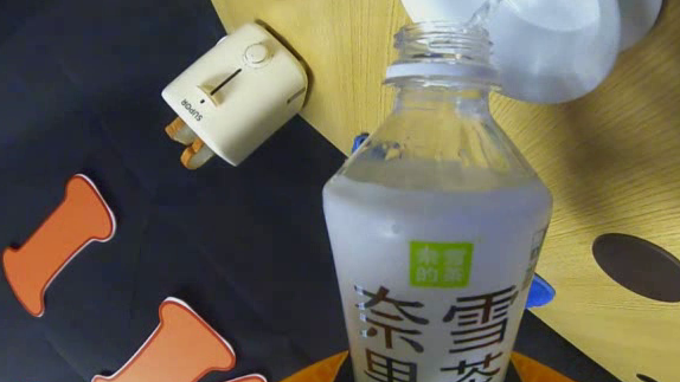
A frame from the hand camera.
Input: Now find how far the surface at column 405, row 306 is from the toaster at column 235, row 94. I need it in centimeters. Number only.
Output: 27
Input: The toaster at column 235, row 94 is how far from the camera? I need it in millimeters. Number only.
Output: 301
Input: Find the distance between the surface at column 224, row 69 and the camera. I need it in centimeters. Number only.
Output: 30
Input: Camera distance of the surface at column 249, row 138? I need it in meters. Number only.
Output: 0.34
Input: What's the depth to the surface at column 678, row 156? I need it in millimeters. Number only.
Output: 112
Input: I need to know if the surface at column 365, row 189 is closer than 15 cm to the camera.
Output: Yep
